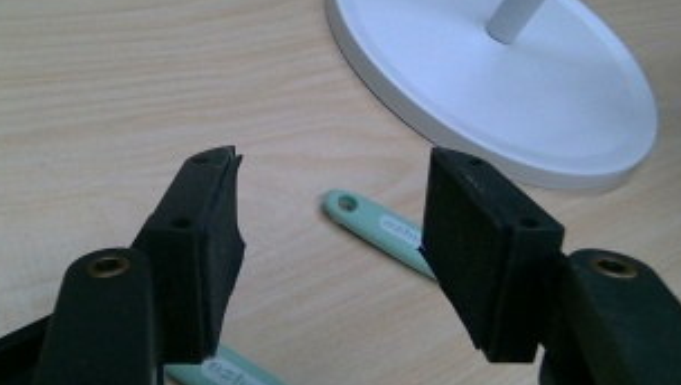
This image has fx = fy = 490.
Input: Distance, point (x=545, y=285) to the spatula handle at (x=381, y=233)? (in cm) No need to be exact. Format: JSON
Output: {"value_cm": 11}
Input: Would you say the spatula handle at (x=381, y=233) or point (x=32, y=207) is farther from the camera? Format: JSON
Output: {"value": "spatula handle at (x=381, y=233)"}
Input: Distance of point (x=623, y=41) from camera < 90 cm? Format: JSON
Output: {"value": true}
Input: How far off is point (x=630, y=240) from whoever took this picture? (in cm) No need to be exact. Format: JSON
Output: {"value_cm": 25}
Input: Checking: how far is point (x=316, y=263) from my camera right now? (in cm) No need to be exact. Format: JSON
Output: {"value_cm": 18}
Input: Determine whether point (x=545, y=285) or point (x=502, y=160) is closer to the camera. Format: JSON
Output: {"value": "point (x=545, y=285)"}
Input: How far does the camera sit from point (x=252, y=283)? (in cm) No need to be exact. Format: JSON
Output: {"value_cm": 17}
